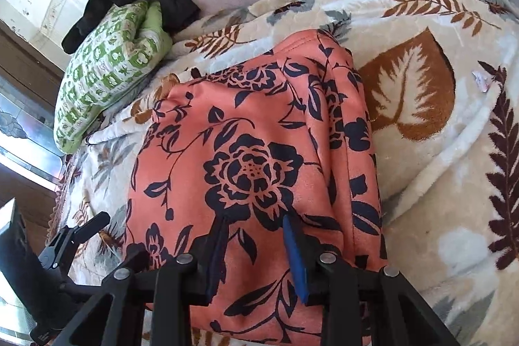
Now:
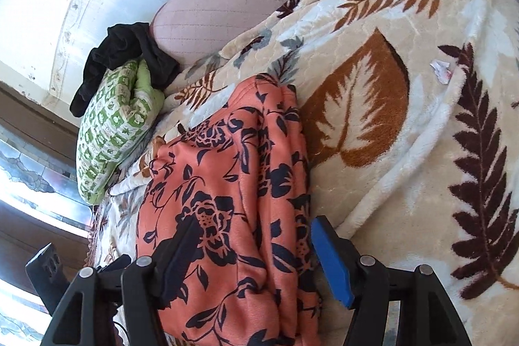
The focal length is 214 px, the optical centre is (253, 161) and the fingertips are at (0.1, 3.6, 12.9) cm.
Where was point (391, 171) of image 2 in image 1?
[447, 150]
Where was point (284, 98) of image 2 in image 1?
[346, 58]
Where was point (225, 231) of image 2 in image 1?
[283, 185]
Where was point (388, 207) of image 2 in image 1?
[442, 181]
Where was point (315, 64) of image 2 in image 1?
[367, 39]
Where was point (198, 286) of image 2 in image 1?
[242, 257]
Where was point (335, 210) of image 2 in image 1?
[394, 178]
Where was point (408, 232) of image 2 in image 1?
[457, 206]
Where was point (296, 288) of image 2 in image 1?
[379, 253]
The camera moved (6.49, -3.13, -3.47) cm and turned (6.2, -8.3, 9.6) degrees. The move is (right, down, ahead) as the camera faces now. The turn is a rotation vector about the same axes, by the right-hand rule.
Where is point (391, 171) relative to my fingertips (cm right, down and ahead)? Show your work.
Match in image 1: (447, 150)
Lens distortion: too large to triangulate
Depth by eye ≈ 12.8 cm
Right of the camera ≈ 9.7 cm
Down from the camera ≈ 0.8 cm
From the fingertips = (right, down, depth) − fingertips = (9.7, 0.8, 12.8) − (0.1, 3.6, 12.9) = (9.6, -2.8, -0.1) cm
Between the fingers? no
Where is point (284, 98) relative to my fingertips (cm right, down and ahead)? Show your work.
Match in image 1: (346, 58)
Lens distortion: too large to triangulate
Depth by eye ≈ 20.1 cm
Right of the camera ≈ 3.0 cm
Down from the camera ≈ -6.1 cm
From the fingertips = (right, down, depth) − fingertips = (3.0, -6.1, 20.1) − (0.1, 3.6, 12.9) = (2.9, -9.7, 7.2) cm
Between the fingers? no
